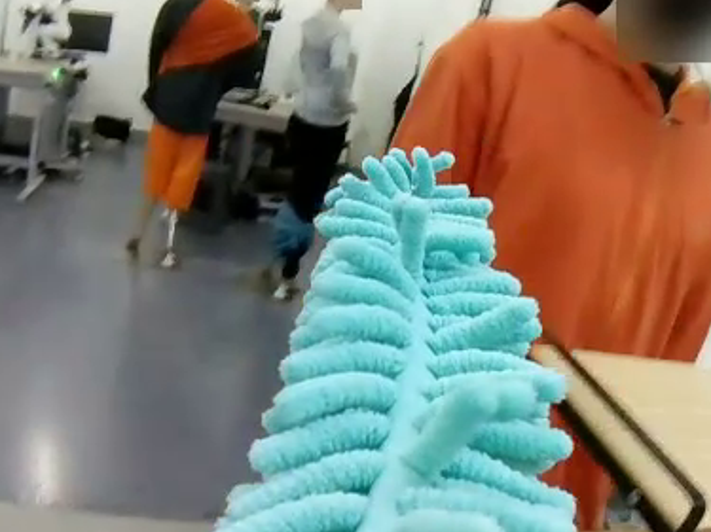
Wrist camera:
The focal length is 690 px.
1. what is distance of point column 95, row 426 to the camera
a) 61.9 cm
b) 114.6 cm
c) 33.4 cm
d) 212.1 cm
d) 212.1 cm
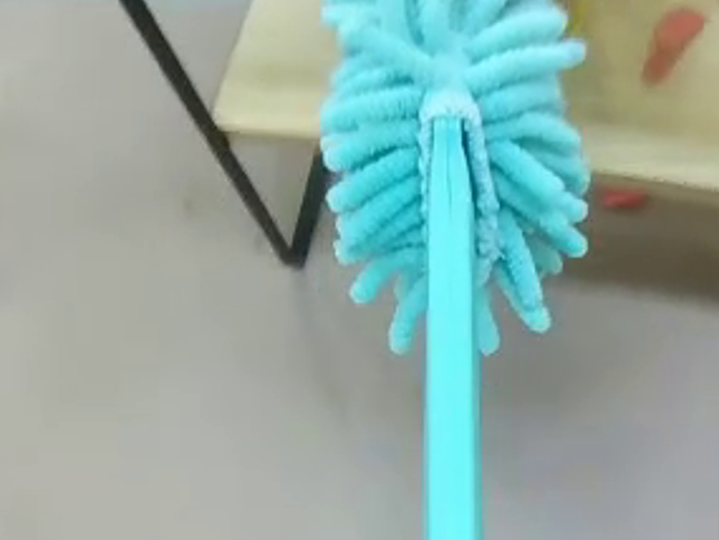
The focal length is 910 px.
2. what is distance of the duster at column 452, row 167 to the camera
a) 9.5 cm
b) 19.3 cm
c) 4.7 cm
b) 19.3 cm
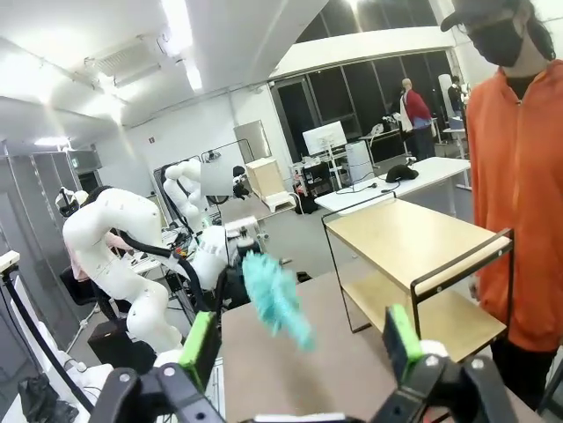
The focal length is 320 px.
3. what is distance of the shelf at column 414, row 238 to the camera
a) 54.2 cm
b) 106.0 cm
a) 54.2 cm
